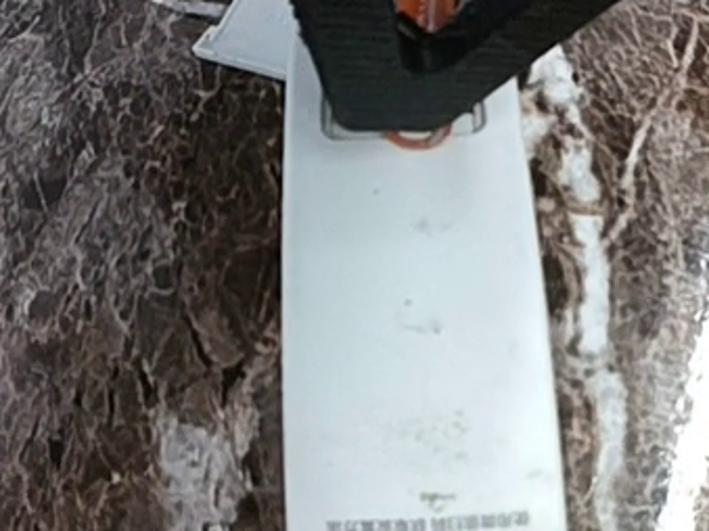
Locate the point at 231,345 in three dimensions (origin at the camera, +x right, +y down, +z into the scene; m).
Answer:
(-0.020, 0.013, 0.116)

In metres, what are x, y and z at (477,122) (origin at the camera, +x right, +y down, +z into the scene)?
(0.018, -0.021, 0.101)

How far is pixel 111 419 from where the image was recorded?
0.375 ft

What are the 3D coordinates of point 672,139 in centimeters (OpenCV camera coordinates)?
(5.7, -2.2, 12.0)

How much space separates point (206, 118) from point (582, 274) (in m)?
0.07

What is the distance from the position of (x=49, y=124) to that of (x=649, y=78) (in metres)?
0.12

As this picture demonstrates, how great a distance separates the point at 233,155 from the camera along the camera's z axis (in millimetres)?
128

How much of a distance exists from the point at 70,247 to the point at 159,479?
4.5 centimetres

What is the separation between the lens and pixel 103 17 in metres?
0.14

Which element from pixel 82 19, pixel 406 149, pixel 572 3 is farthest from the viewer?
pixel 82 19

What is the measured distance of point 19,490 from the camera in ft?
0.37

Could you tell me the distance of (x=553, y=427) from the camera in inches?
3.42

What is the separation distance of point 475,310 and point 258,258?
0.04 metres

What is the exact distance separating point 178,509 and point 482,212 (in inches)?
2.59

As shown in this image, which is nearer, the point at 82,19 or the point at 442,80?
the point at 442,80

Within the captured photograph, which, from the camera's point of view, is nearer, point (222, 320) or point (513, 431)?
point (513, 431)

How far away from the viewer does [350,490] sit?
86 mm

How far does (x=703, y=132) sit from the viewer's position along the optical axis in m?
0.12

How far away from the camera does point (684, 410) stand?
104mm

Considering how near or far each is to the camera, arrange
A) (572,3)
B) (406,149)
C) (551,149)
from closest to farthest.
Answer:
(572,3)
(406,149)
(551,149)

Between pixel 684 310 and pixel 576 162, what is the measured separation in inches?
1.26

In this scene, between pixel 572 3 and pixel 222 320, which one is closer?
pixel 572 3

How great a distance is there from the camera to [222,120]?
131 millimetres
